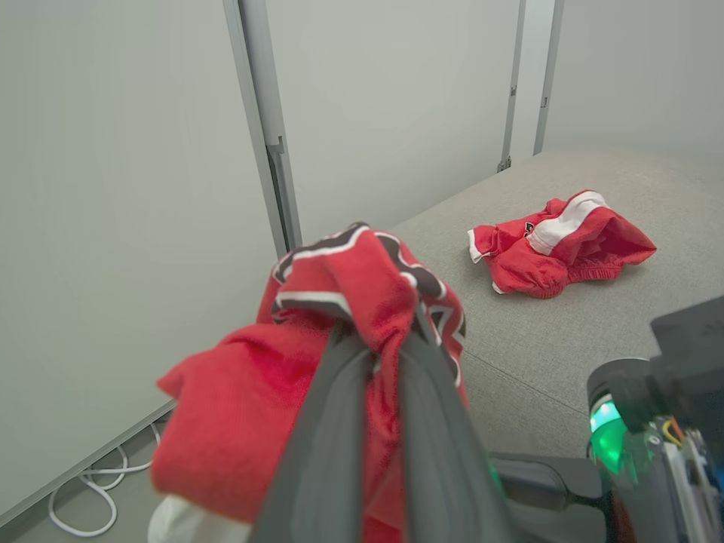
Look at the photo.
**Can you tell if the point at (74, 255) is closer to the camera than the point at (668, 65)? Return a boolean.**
True

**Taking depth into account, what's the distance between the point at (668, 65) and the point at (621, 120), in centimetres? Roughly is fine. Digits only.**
20

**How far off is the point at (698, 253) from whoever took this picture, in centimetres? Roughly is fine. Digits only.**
50

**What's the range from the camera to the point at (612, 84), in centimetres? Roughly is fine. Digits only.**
110

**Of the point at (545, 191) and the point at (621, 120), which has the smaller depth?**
point at (545, 191)

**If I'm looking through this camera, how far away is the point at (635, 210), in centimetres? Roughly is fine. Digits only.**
61

